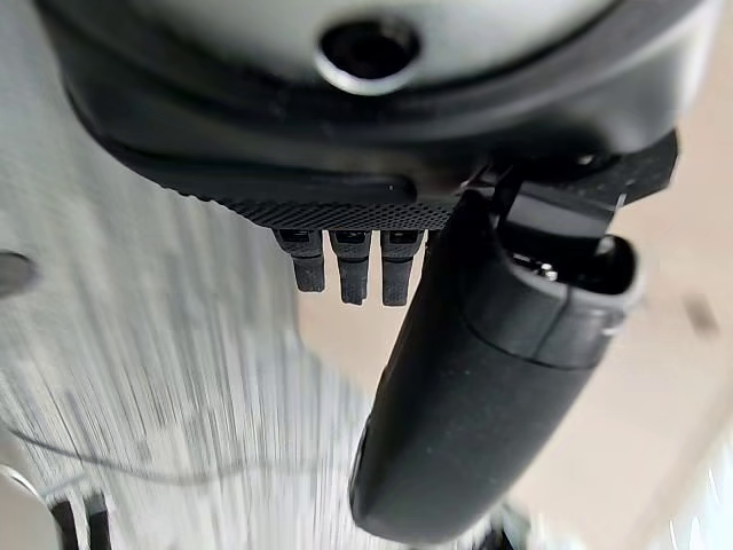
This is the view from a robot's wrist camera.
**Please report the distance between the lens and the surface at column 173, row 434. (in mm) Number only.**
798

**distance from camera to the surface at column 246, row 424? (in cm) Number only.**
95.4

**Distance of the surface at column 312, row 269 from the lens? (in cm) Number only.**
16.1

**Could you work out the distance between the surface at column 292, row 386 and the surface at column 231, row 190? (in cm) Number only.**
104.9

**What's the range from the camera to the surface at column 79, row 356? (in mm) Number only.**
610

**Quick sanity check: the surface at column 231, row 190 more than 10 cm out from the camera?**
No.

